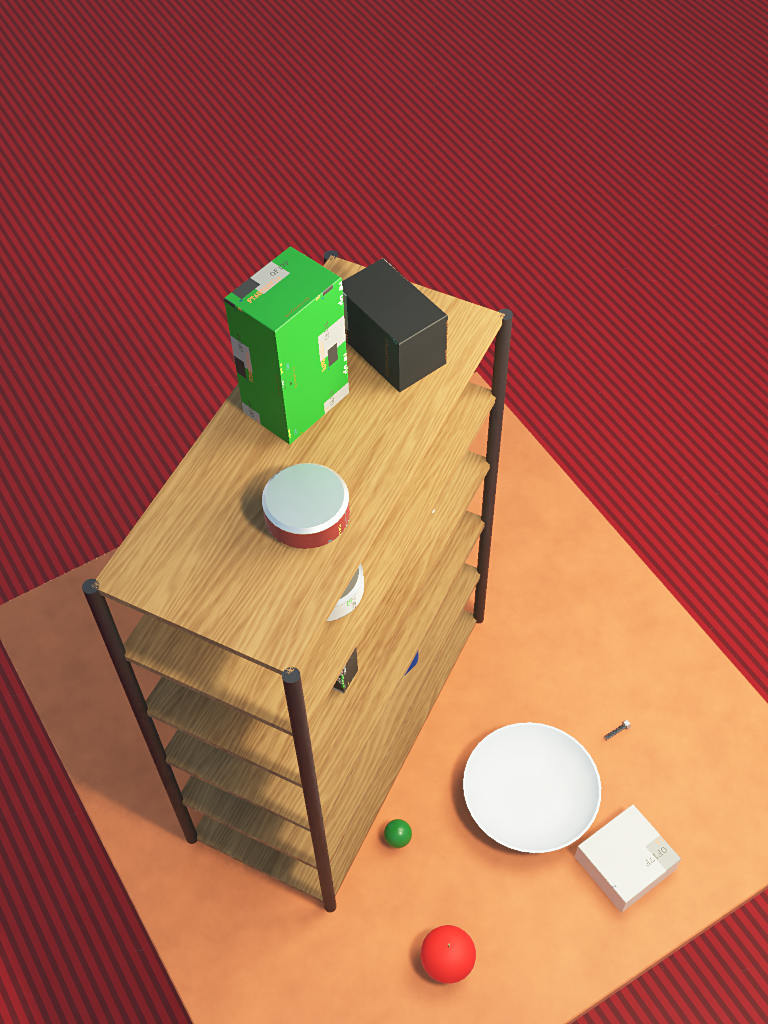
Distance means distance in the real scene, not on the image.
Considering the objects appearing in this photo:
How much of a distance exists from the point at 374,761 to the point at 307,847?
0.476 feet

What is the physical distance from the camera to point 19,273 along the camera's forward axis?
3323 mm

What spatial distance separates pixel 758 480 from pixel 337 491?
1.903m

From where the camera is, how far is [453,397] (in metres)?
1.335

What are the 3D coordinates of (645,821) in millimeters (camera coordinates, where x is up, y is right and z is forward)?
(-425, 359, 1724)

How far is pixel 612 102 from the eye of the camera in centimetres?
368.3

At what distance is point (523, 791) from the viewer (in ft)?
5.888

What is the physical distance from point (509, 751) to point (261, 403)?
2.515ft

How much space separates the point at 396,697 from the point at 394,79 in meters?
2.559

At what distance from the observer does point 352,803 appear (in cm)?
164.2

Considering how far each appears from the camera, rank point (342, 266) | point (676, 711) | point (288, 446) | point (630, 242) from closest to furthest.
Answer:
point (288, 446) → point (342, 266) → point (676, 711) → point (630, 242)

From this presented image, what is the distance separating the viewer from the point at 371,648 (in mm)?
1469

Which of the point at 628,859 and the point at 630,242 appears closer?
the point at 628,859

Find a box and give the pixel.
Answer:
(393, 325)

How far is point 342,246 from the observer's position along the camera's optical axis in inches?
132.25

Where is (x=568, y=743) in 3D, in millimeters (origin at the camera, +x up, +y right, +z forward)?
(-332, 264, 1797)

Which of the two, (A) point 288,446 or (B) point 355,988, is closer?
(A) point 288,446

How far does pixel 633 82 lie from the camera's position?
3734mm
